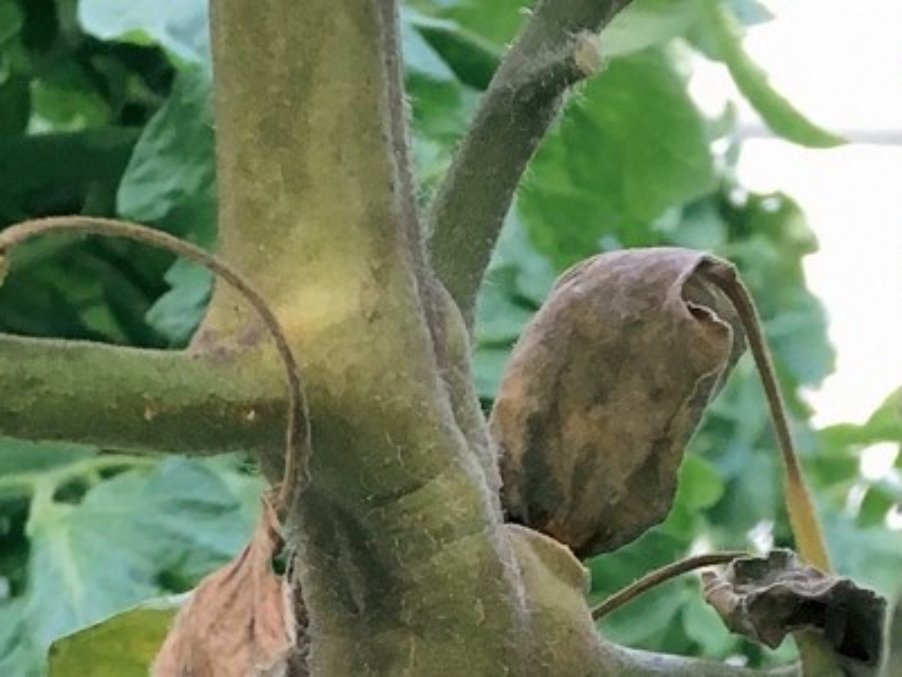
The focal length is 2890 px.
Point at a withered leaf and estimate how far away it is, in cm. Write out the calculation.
Position in the image: (610, 394)
Edge pixels: (549, 536), (675, 248)
Size in the image = sqrt((675 - 549)^2 + (536 - 248)^2) = 314 px
Real size: about 3.2 cm
Depth = focal length * real size / size in the image = 2890 * 3.2 / 314 = 29.5 cm
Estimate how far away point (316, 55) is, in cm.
24.0
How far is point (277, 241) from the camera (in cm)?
24.4
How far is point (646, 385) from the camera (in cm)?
29.2
